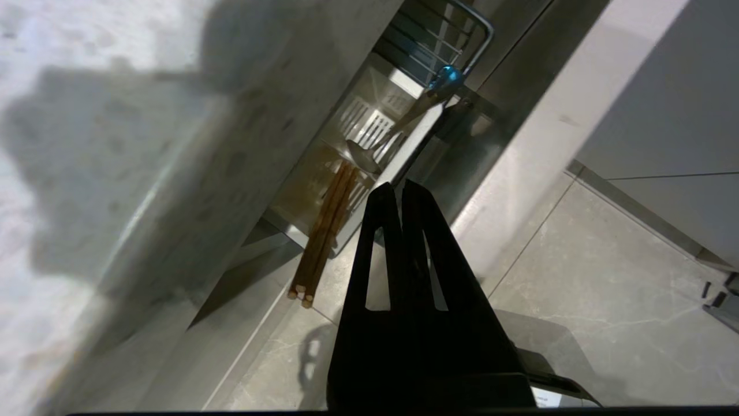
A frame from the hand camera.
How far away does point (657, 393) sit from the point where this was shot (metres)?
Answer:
approximately 0.835m
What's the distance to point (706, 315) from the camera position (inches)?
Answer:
approximately 32.7in
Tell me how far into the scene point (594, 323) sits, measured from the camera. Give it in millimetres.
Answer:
approximately 853mm
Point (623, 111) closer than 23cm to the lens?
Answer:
no
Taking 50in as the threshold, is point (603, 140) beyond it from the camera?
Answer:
no
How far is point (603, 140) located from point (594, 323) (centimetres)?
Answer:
approximately 47.0cm
